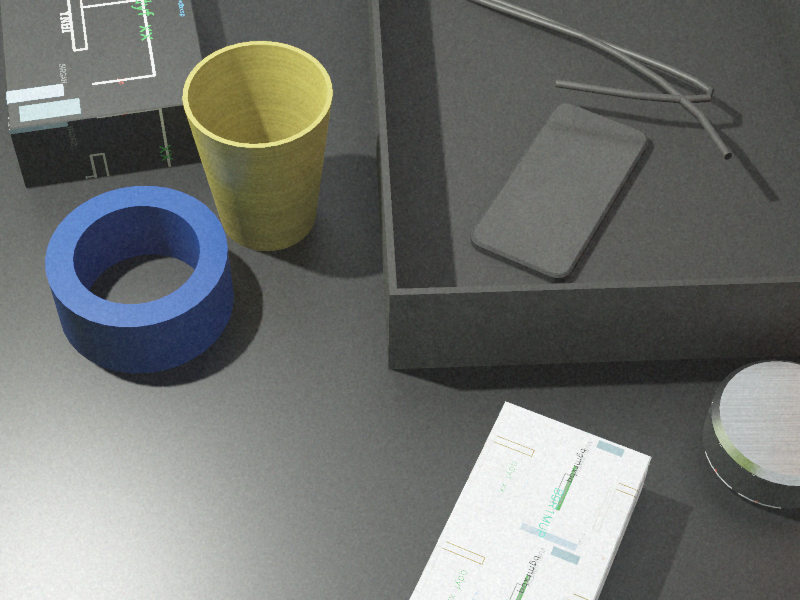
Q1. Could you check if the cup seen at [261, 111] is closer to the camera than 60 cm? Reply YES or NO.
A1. NO

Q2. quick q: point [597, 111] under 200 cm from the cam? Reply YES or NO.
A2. YES

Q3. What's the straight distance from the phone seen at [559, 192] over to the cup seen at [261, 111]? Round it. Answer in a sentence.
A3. Taking depth into account, the phone seen at [559, 192] and the cup seen at [261, 111] are 20 cm apart.

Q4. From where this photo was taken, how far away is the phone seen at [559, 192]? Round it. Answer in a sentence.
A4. Looking through the camera, the phone seen at [559, 192] is about 95 cm away.

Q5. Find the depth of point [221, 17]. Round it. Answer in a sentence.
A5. Measured from the camera, point [221, 17] is 106 cm away.

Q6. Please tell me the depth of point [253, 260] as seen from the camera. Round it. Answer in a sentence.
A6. The z-distance from the camera to point [253, 260] is 92 cm.

